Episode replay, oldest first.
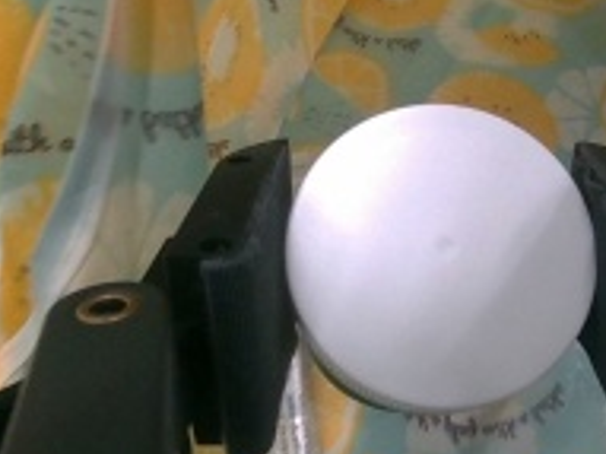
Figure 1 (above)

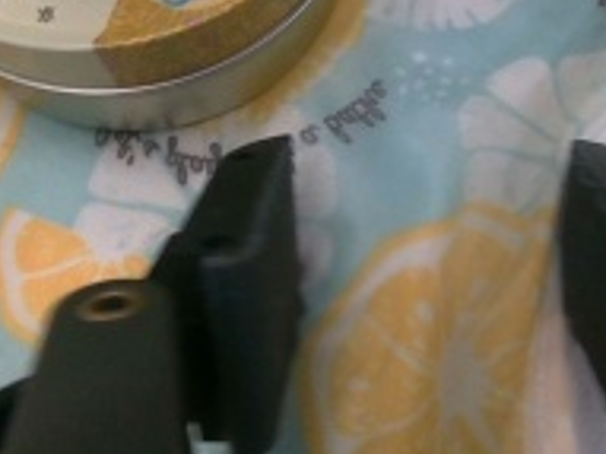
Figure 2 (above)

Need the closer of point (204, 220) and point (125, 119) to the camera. point (204, 220)
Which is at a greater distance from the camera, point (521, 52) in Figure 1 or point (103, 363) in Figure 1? point (521, 52) in Figure 1
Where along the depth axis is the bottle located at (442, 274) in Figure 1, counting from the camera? about 3.0in
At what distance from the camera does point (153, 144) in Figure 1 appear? about 5.0in
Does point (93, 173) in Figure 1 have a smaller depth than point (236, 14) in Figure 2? no
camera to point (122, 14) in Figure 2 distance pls about 3.9in
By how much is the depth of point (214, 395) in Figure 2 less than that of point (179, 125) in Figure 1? 1.9in
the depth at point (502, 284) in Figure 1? about 3.0in
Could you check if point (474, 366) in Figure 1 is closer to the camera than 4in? yes
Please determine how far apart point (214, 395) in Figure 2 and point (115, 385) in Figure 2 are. about 0.7in
